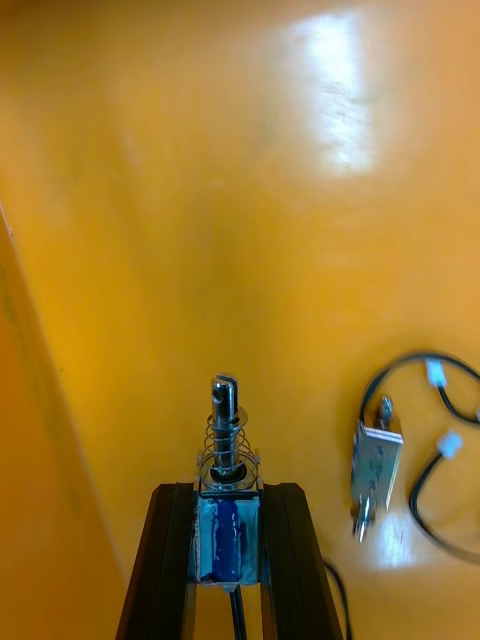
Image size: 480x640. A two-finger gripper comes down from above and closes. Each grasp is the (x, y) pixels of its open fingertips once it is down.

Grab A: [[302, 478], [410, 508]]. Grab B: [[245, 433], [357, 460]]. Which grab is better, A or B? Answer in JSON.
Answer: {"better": "A", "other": "finger_hits_object"}

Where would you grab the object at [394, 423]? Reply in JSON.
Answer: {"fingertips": [[315, 463], [411, 478]]}

